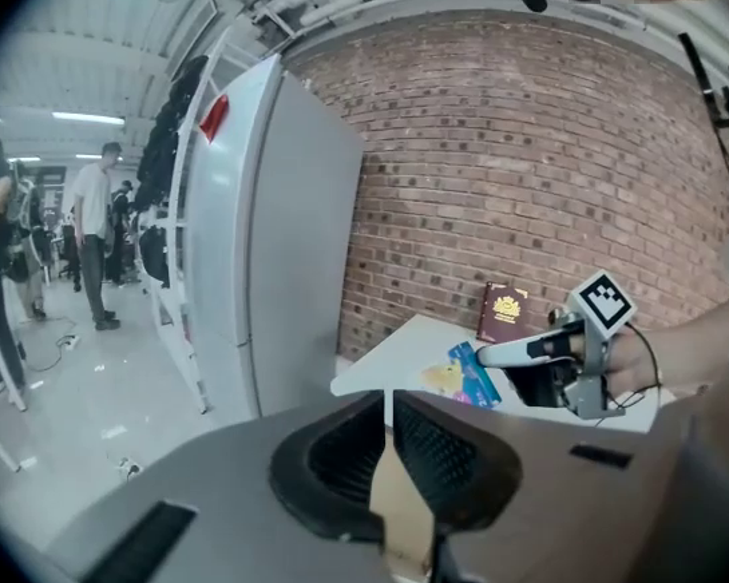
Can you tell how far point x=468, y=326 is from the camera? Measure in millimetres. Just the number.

781

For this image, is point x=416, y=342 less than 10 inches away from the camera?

no

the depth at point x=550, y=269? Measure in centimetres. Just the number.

58.5

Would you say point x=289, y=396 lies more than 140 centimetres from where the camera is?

no

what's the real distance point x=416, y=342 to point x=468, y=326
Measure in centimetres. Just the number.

32.0

